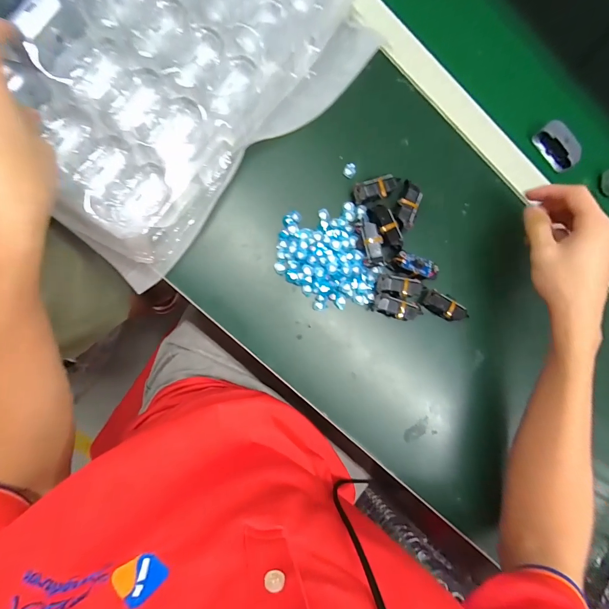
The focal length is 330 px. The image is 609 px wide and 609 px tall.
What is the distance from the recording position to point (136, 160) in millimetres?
291

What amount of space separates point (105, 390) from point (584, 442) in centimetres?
105.5

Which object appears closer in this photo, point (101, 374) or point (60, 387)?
point (60, 387)

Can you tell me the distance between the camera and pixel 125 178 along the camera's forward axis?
29.0 cm

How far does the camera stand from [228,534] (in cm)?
21.5

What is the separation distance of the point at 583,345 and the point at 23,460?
475 mm

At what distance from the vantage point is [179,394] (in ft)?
1.43

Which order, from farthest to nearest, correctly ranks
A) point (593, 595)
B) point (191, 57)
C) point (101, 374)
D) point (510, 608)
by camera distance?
point (101, 374) → point (593, 595) → point (191, 57) → point (510, 608)

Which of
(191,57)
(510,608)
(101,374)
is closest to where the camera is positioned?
(510,608)

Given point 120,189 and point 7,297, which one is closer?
point 7,297

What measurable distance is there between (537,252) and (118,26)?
0.44 meters

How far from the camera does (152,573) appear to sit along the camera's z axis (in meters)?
0.18

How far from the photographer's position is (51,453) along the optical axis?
262mm

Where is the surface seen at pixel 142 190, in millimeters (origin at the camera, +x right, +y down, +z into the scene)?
(-145, -102, 293)

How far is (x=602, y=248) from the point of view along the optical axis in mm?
290

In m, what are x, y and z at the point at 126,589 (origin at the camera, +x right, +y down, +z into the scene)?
(-0.090, 0.144, 0.165)

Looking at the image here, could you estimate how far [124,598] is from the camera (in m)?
0.16

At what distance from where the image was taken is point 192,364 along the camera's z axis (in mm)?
473

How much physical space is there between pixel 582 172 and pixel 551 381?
299 millimetres

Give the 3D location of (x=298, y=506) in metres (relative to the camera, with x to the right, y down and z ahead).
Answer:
(-0.006, 0.177, 0.286)

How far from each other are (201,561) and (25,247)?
0.22 metres

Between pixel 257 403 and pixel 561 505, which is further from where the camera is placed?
pixel 257 403

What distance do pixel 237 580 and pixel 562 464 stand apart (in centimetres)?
30.8
